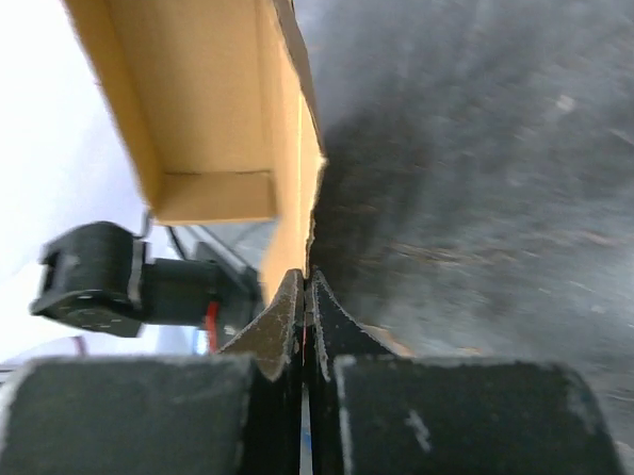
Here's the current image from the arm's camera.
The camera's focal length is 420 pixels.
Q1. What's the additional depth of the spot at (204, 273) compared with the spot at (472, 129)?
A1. 22.4 cm

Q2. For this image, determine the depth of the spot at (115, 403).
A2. 3.2 cm

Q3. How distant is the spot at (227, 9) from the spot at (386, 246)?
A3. 16.6 cm

